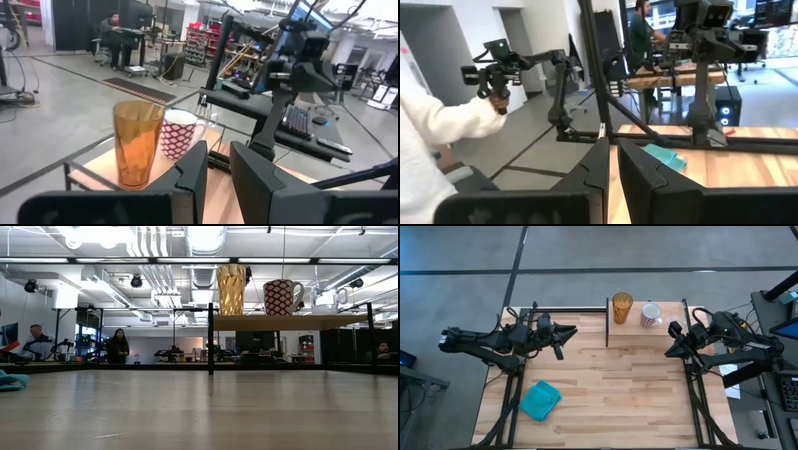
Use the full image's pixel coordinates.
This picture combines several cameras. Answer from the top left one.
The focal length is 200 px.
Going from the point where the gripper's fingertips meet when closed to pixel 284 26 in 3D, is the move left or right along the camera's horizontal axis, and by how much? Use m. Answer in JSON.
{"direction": "right", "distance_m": 0.191}

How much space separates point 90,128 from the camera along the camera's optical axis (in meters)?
2.377

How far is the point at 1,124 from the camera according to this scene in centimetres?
212.3

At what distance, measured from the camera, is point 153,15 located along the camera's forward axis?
4.612 m

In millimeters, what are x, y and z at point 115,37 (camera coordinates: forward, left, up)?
(4470, 1893, 1705)

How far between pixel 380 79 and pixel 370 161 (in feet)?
8.850

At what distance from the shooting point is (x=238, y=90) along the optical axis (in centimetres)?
114.3

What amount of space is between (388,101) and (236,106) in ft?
16.410

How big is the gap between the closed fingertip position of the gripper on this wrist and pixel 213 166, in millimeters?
659

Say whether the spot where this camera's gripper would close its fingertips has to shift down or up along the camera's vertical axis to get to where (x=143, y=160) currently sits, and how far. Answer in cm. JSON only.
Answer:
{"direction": "down", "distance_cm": 6.5}

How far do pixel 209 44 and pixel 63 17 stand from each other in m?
3.480

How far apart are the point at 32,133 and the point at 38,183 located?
0.786 meters

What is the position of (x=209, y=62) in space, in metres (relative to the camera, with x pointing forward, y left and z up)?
(5.601, -0.237, 1.430)

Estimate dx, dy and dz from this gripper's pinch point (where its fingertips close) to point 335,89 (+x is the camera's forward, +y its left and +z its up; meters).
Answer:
(0.226, -0.216, 0.061)

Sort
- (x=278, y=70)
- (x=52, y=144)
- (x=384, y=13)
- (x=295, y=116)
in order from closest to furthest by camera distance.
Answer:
(x=278, y=70)
(x=295, y=116)
(x=52, y=144)
(x=384, y=13)

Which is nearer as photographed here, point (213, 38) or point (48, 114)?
point (48, 114)

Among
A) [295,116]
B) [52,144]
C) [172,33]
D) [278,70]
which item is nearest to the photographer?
[278,70]

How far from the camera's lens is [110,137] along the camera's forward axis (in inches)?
90.39

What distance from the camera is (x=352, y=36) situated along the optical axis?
4.144 meters

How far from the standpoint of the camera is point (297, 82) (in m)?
0.393

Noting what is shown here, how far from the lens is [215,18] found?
17.594 ft

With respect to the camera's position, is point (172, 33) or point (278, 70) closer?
point (278, 70)

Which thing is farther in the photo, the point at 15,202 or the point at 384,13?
the point at 384,13

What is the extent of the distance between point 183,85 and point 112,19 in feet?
6.980

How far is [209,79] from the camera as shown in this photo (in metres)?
1.124

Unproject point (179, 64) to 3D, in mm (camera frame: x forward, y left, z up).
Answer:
(4743, 502, 1167)

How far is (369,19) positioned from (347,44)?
0.534 meters
